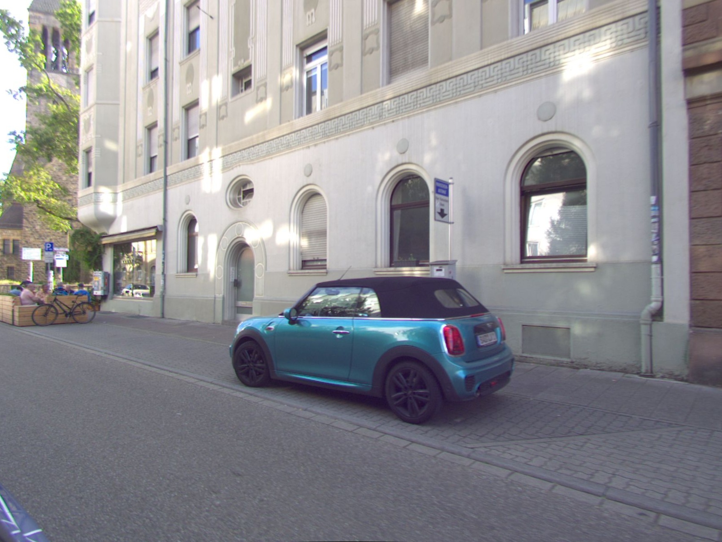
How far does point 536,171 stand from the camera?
26.9 ft

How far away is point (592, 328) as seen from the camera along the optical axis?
687 cm

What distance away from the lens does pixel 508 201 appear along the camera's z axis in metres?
7.92

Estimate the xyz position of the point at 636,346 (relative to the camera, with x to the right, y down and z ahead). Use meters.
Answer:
(3.90, 1.03, 6.47)

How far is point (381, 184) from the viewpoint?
32.1 feet

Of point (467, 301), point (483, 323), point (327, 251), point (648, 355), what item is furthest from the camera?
point (327, 251)

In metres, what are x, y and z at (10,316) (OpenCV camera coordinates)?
(-11.55, 1.44, 14.60)

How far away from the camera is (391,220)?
9.92m

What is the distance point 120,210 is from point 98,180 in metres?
1.73

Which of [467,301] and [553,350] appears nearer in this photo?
[467,301]

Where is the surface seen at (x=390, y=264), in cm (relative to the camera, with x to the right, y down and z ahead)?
(63, -14, 985)

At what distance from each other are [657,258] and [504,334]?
3044 mm

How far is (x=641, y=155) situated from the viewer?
21.5 feet

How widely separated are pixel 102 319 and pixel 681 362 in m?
18.5

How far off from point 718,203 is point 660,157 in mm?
929

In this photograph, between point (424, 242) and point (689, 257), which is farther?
point (424, 242)

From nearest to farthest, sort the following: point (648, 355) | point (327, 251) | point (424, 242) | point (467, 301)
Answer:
point (467, 301), point (648, 355), point (327, 251), point (424, 242)

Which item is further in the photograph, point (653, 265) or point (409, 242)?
point (409, 242)

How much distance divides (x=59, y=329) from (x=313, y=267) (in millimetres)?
8532

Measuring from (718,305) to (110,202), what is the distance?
20.8 meters

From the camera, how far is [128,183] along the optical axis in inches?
735

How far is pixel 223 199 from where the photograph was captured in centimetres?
1387

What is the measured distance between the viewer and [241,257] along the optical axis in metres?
13.7
